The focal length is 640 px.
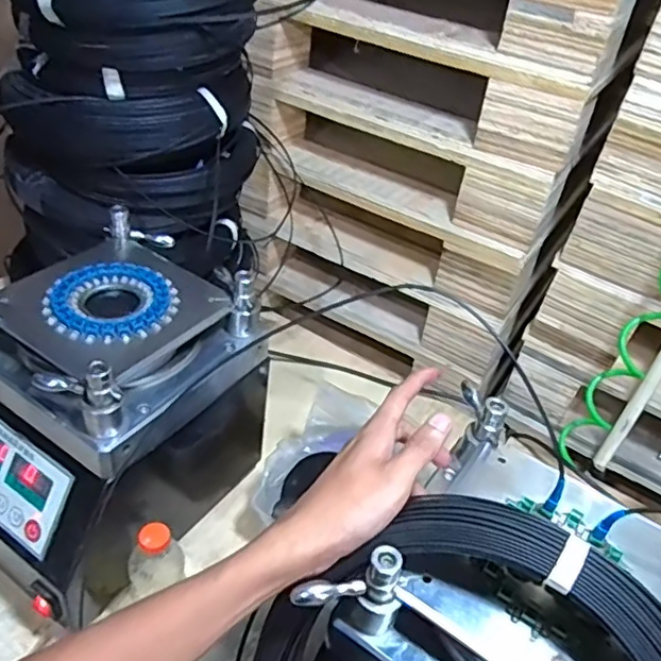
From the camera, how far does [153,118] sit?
79.9cm

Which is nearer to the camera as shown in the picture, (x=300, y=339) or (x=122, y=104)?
(x=122, y=104)

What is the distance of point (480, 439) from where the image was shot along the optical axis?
520 mm

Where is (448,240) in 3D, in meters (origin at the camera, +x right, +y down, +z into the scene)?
(0.178, -0.134, 0.953)

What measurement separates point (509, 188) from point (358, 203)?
0.802 feet

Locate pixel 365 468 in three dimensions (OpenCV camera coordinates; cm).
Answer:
(2.3, 9.0, 41.4)

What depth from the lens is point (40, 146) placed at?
82.2 cm

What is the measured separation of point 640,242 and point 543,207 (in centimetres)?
12.9

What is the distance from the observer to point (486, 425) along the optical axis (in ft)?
1.702

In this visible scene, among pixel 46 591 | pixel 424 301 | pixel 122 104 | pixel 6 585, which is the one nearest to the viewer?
pixel 46 591

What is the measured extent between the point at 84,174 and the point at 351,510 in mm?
610

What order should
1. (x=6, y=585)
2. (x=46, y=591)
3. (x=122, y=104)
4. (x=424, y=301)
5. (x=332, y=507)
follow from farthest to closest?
(x=424, y=301) → (x=122, y=104) → (x=6, y=585) → (x=46, y=591) → (x=332, y=507)

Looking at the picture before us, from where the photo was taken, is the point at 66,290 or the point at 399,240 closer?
the point at 66,290

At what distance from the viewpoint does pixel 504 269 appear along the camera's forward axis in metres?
0.928

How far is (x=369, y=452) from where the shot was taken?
16.61 inches

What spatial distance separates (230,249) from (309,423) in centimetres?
35.9

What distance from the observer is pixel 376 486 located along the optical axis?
1.334 ft

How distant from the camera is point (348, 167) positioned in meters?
1.052

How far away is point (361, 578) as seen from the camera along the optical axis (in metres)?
0.402

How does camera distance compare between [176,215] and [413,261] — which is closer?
[176,215]

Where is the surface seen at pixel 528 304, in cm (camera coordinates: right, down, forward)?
(33.0, -4.3, 105.6)

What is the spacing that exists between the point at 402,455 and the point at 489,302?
1.982 ft

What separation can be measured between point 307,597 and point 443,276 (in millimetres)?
679
